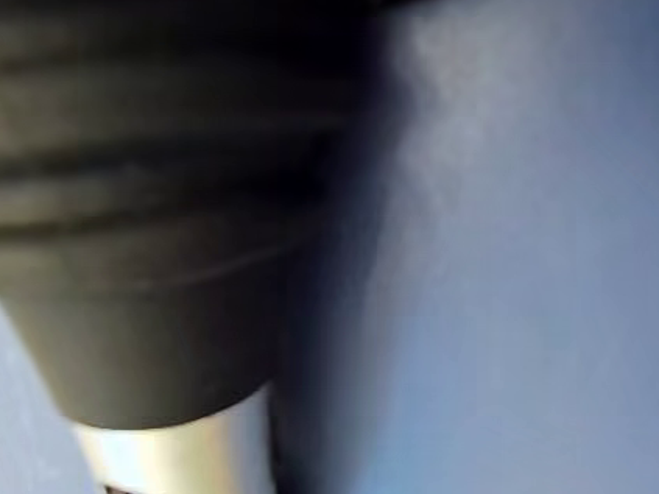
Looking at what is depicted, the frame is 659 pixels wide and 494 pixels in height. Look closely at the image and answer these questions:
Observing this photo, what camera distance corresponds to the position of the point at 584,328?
0.095 meters

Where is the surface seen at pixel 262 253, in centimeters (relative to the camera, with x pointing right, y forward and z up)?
(-1.0, 6.8, -0.1)

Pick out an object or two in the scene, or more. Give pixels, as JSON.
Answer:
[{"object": "folder", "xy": [627, 307]}]

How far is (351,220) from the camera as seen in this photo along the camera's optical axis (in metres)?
0.111

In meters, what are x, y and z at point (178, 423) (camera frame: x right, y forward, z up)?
(-0.022, 0.068, -0.026)

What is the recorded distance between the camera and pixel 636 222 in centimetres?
9.0

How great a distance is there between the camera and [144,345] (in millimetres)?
63

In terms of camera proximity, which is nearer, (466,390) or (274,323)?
(274,323)

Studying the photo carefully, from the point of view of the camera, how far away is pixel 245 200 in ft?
0.212

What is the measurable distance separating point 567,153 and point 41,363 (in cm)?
9.9

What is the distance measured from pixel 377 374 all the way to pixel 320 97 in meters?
0.070

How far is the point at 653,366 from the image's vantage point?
0.091 m

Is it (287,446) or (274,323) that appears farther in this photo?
(287,446)

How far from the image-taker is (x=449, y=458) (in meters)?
0.108

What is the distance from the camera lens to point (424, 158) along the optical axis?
4.10 inches

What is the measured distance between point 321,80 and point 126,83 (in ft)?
0.080

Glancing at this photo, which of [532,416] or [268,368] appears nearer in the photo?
[268,368]

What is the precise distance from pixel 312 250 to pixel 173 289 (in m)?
0.046
